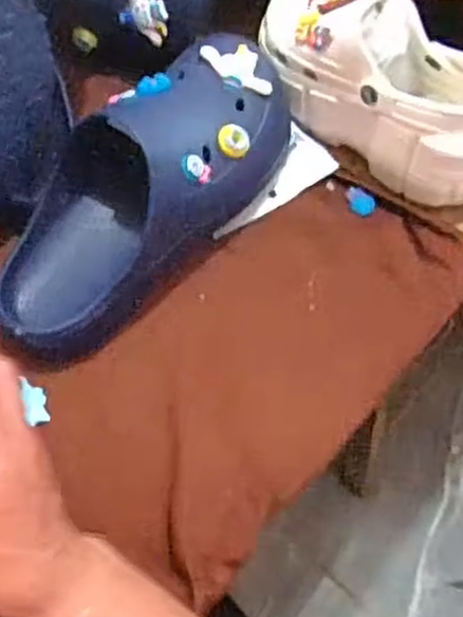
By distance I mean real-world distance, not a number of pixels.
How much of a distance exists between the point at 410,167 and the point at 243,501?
0.267m

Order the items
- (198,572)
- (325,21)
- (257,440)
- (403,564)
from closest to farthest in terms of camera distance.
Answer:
1. (198,572)
2. (257,440)
3. (325,21)
4. (403,564)

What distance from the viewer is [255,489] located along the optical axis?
46.2cm

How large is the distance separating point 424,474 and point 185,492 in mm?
693

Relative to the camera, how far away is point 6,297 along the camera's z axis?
50.4 cm

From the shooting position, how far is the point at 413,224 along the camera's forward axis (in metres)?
0.539

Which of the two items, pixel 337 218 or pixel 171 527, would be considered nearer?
pixel 171 527

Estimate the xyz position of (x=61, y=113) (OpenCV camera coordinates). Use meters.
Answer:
(-0.138, -0.158, 0.561)

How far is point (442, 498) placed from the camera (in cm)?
107.4

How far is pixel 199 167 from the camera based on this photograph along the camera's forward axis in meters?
0.490

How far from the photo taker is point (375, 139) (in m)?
0.544

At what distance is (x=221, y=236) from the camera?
1.814 feet

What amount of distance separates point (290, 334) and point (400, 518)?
0.645m

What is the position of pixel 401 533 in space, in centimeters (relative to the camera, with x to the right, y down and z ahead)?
(24.1, 31.8, 105.1)

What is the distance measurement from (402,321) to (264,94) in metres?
0.200

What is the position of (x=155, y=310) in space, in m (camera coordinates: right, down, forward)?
(-0.056, 0.001, 0.522)

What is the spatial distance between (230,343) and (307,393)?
64mm

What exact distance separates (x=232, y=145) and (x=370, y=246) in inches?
5.02

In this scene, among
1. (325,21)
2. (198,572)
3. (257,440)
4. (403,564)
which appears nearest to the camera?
(198,572)

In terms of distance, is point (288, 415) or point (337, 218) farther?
point (337, 218)

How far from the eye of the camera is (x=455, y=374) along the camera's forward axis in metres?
1.183

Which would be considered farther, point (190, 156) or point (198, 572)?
point (190, 156)

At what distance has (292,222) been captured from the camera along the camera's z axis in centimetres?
54.8
